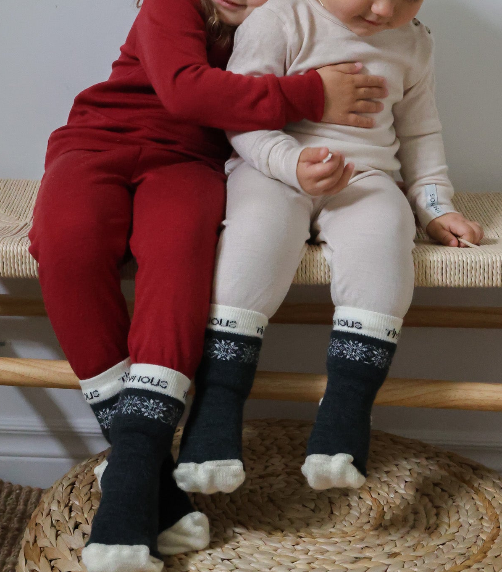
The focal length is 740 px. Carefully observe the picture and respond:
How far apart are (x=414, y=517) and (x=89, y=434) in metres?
0.53

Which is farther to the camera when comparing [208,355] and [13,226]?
[13,226]

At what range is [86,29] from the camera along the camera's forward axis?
3.30ft

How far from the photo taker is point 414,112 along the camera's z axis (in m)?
0.89

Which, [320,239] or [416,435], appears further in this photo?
[416,435]

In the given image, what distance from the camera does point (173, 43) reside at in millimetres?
765

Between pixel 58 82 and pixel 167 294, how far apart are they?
0.51 meters

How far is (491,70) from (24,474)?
36.3 inches

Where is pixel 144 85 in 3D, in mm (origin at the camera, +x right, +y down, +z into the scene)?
(-124, -233, 842)

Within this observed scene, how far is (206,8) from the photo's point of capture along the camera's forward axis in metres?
0.82

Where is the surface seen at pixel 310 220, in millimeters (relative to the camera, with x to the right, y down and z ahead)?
(62, -69, 781)

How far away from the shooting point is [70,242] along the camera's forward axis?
27.1 inches

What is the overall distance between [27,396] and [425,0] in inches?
32.4

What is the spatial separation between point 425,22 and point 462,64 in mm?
79

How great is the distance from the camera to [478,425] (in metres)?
1.18

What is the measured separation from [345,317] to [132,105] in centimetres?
36

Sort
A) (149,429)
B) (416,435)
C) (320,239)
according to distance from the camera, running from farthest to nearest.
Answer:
1. (416,435)
2. (320,239)
3. (149,429)

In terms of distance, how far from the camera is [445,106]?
3.49 ft

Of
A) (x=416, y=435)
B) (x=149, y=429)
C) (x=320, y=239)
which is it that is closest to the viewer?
(x=149, y=429)

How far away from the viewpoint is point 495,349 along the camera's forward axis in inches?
45.4

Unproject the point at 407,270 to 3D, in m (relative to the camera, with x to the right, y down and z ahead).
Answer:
(0.15, -0.02, 0.72)

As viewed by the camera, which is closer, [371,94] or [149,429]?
[149,429]

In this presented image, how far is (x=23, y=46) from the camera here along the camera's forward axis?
3.31 feet
